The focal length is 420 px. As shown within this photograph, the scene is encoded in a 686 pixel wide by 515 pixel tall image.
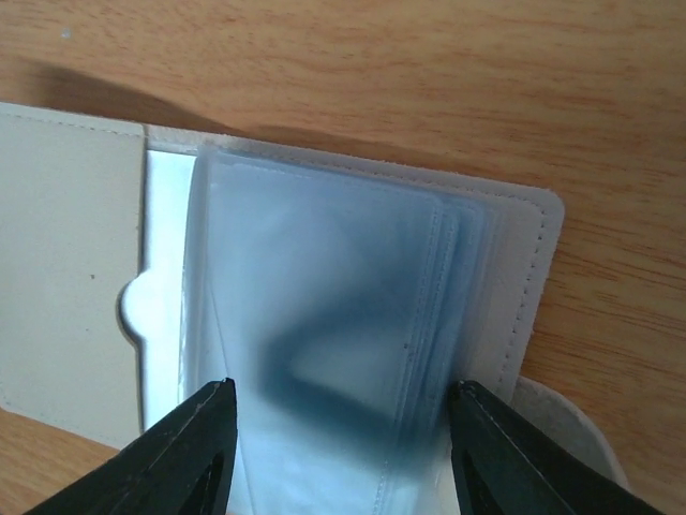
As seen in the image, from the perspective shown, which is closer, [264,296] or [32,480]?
[264,296]

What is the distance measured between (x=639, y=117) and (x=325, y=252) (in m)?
0.067

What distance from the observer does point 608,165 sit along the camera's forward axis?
81 mm

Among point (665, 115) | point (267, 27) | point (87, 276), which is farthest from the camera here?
point (87, 276)

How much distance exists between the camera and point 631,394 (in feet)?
0.285

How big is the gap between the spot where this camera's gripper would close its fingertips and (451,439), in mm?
26

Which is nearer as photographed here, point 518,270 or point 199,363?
point 518,270

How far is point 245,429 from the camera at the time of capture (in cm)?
11.4

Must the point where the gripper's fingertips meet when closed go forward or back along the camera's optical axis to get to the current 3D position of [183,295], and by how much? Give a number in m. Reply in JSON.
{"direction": "forward", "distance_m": 0.018}

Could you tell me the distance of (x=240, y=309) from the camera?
0.107 m

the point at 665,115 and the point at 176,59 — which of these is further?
the point at 176,59

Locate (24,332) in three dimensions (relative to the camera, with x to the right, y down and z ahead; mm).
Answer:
(-101, 25, 133)

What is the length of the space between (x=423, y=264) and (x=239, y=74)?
6.6cm

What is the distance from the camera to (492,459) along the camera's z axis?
72mm

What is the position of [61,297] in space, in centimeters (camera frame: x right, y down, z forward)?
(-8.4, 1.3, 12.5)

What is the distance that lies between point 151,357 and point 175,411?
0.053m

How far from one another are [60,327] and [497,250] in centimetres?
12.8

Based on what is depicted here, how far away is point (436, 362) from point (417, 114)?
0.055m

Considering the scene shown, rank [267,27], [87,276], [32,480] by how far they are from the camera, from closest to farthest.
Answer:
[267,27], [87,276], [32,480]

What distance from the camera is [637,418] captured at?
0.087m

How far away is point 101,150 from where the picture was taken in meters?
0.111

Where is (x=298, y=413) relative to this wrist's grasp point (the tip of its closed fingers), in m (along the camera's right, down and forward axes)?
(-0.011, 0.007, 0.012)

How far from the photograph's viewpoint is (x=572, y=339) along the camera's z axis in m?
0.089

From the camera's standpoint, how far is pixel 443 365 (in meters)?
0.094

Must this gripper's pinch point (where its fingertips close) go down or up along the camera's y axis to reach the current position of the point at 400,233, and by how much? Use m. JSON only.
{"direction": "up", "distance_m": 0.038}

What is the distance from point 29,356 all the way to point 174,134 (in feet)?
0.294

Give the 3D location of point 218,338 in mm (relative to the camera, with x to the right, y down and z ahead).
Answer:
(-32, 22, 111)
